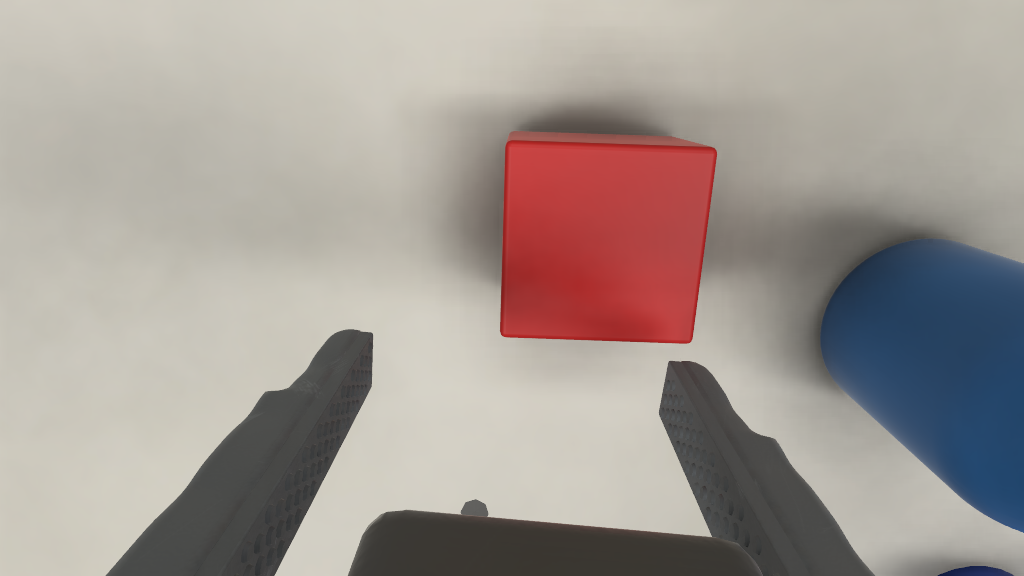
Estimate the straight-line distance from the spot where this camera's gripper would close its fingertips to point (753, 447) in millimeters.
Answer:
65

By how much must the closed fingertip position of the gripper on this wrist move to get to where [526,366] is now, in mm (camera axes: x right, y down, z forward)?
(4, 8, 76)

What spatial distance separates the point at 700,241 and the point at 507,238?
0.06 meters

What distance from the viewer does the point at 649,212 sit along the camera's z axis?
0.569 feet

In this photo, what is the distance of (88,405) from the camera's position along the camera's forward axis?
0.25 meters

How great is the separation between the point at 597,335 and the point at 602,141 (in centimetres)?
5.8

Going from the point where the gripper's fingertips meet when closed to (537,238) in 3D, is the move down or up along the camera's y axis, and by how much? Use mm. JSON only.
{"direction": "up", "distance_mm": 38}

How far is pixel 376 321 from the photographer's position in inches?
9.39

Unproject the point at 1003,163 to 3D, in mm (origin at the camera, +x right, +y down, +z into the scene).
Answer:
(177, -45, 216)

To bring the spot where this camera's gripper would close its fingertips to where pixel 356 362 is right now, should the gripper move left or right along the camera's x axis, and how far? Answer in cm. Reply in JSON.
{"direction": "left", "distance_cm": 4.0}

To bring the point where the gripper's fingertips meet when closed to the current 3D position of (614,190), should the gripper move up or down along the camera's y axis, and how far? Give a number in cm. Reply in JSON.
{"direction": "up", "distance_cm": 5.2}

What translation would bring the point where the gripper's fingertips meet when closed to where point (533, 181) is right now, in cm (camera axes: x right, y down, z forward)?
(0.4, -5.4, 0.4)

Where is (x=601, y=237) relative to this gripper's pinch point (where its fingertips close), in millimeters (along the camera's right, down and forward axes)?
(24, -38, 9)

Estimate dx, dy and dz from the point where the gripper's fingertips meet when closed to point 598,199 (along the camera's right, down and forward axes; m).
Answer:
(0.023, -0.049, 0.006)

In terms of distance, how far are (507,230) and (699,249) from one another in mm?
57

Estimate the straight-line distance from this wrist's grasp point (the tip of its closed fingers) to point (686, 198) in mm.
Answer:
69

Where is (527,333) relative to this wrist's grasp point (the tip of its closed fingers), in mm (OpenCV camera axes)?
(3, -10, 18)

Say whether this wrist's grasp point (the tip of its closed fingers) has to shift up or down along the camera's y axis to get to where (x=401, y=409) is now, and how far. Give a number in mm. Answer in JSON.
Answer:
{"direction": "down", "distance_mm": 27}

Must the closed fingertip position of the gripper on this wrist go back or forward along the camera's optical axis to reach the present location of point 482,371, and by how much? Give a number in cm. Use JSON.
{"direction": "forward", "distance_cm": 7.7}

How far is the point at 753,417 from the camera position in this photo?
0.817 feet
